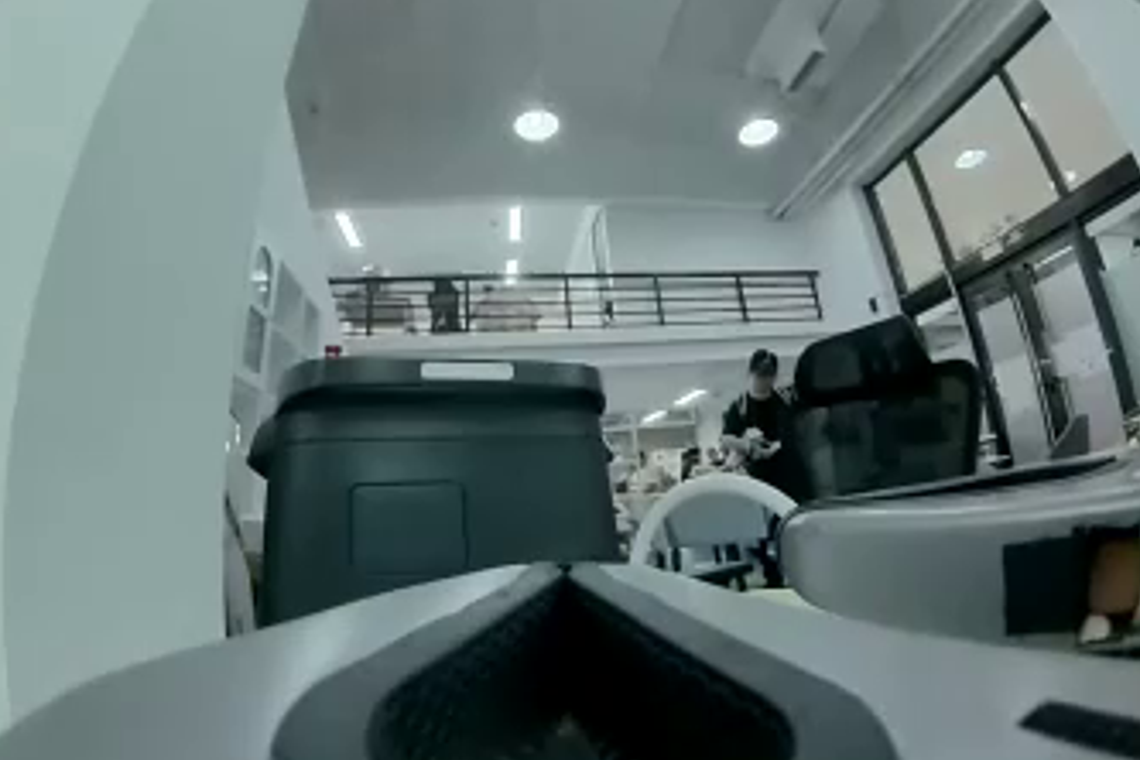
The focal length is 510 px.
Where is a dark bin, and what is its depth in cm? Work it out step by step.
Pixel: (429, 474)
Edges: (270, 493), (607, 460)
Apparent size = sqrt((607 - 270)**2 + (493 - 460)**2) = 339 px
Physical size ~ 48.7 cm
Depth = focal length * physical size / apparent size = 510 * 48.7 / 339 = 73.3 cm
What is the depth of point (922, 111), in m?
4.800
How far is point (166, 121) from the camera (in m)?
0.299
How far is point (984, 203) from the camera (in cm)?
452.9
